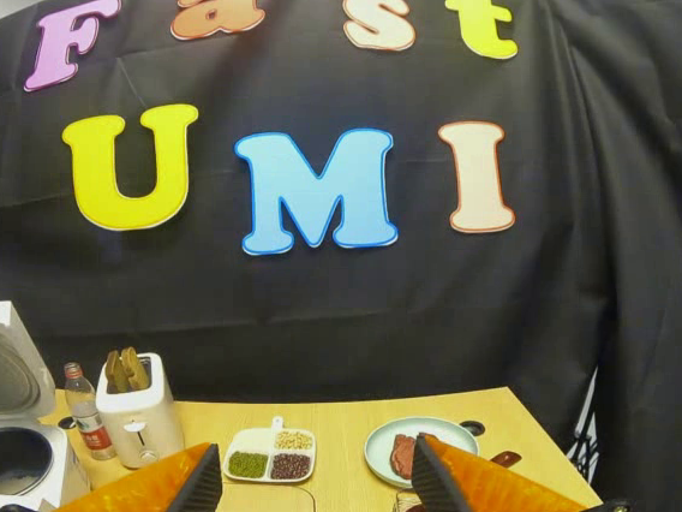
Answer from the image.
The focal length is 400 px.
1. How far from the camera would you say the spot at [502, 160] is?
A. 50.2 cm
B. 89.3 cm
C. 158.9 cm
B
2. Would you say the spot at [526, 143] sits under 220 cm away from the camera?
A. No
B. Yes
B
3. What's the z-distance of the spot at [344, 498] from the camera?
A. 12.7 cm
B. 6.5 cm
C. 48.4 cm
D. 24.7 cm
C
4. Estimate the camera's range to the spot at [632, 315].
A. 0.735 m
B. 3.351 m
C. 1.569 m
A
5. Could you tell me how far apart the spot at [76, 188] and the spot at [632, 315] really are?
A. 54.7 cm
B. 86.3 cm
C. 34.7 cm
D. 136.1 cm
D
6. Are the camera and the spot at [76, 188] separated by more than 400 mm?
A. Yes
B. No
A
